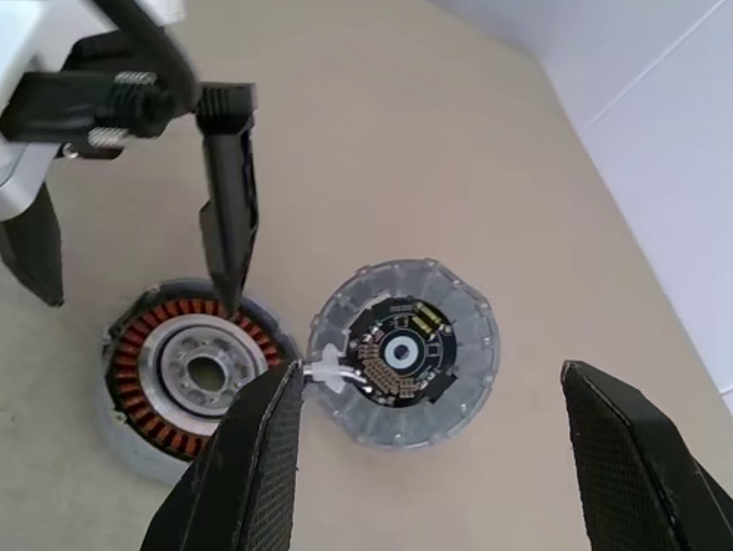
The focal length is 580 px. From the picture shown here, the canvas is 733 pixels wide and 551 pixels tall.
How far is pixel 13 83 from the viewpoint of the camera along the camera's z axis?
0.425ft

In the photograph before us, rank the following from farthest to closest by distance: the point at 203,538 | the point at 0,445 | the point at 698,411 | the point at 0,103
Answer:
1. the point at 698,411
2. the point at 0,445
3. the point at 0,103
4. the point at 203,538

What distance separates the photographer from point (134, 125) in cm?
13.5

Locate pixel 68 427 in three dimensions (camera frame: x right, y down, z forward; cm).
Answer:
(-12.1, 6.2, 23.4)

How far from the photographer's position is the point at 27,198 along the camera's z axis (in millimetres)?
141

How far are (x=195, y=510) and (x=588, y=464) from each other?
2.42 inches

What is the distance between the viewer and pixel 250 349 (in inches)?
10.40

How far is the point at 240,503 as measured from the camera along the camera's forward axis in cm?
6.9

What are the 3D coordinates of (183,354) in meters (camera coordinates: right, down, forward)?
(-0.078, 0.034, 0.247)

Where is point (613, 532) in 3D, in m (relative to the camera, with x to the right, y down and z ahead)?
(0.035, 0.037, 0.081)

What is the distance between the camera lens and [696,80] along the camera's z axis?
693mm

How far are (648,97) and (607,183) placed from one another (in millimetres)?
117

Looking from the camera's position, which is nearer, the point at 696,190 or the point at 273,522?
the point at 273,522

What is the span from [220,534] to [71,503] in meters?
0.19

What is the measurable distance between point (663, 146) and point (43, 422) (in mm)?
727

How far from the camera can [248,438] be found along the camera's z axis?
0.08 meters

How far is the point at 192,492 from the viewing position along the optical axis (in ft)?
0.23

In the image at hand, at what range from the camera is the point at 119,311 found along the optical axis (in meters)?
0.28

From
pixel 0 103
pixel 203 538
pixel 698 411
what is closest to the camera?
pixel 203 538

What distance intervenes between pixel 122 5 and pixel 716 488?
125 mm

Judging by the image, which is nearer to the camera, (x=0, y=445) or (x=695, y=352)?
(x=0, y=445)

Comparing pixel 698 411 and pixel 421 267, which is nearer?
pixel 421 267

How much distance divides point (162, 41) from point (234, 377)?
166mm
